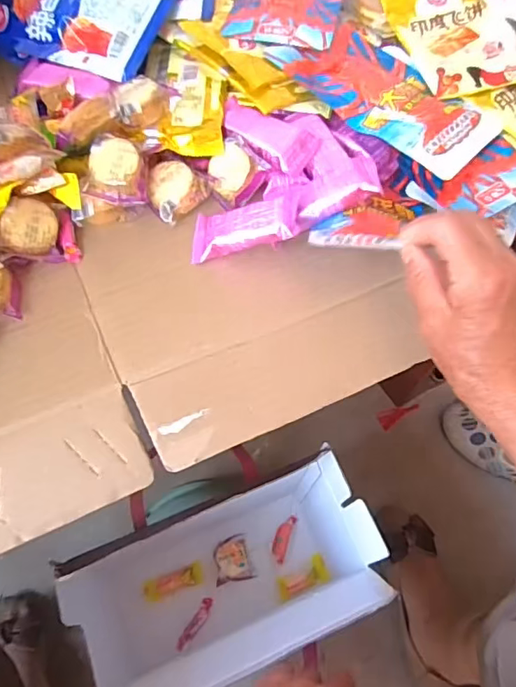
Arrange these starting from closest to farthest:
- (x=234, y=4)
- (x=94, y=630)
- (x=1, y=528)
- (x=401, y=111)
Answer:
(x=1, y=528), (x=401, y=111), (x=234, y=4), (x=94, y=630)

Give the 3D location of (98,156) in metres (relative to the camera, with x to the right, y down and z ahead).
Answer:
(-0.124, -0.145, 0.403)

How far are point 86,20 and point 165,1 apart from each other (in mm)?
71

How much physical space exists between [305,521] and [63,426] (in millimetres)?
428

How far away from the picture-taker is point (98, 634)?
2.107ft

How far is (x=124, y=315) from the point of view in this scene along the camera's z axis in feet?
1.298

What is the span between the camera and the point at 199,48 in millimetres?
454

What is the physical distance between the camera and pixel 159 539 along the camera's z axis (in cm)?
70.4

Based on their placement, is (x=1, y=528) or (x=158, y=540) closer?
(x=1, y=528)

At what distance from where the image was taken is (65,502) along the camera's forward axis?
0.355 meters

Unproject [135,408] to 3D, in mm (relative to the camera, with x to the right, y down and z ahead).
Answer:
(-86, 46, 367)

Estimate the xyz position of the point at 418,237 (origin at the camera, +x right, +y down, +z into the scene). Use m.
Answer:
(0.104, -0.069, 0.338)

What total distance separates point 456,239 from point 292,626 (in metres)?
0.346

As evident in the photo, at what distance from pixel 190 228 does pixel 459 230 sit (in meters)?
0.212

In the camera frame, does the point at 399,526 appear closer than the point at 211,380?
No

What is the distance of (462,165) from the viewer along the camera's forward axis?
0.427 m

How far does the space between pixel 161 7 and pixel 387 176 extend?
249mm

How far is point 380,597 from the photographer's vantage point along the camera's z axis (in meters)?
0.442

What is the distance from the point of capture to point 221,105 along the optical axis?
0.445 meters

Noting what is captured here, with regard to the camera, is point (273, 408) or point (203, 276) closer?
point (273, 408)

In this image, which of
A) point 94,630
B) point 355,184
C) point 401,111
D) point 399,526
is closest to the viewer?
point 355,184

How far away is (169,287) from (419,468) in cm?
58.7

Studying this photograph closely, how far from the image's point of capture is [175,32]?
0.470m
